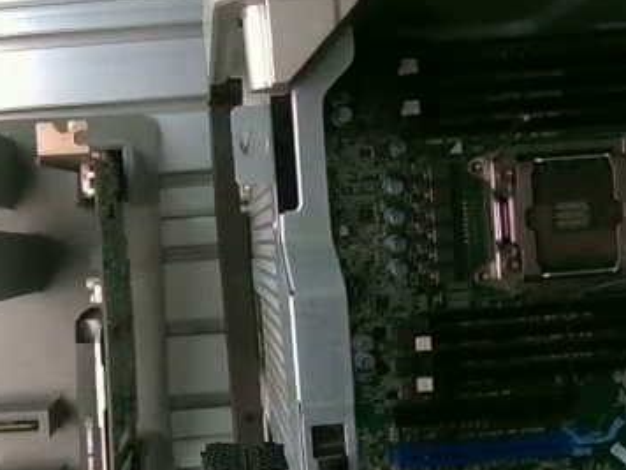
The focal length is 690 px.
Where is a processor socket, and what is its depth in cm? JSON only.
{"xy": [572, 205], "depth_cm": 35.3}
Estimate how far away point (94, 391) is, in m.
0.29
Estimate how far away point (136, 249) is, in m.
0.36
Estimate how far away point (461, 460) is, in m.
0.36
